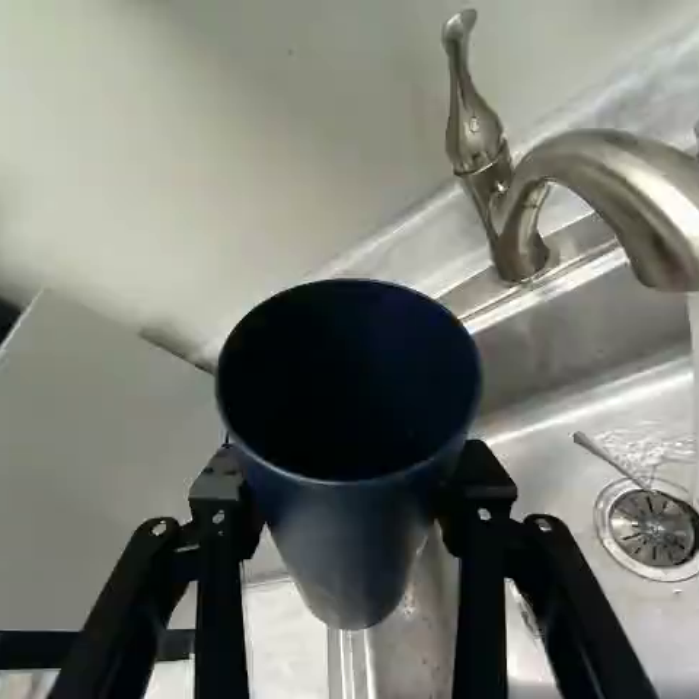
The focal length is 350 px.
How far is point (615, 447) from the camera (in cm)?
44.6
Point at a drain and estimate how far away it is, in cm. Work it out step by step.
Location: (660, 535)
Edge pixels: (656, 481), (656, 578)
Apparent size = 578 - 481 = 97 px
Actual size ≈ 10.7 cm
Depth = focal length * actual size / apparent size = 350 * 10.7 / 97 = 38.6 cm
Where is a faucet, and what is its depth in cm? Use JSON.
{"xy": [689, 233], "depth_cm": 14.7}
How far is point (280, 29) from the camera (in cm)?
31.0
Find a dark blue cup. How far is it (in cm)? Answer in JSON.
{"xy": [350, 377], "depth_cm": 16.1}
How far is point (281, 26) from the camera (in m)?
0.309
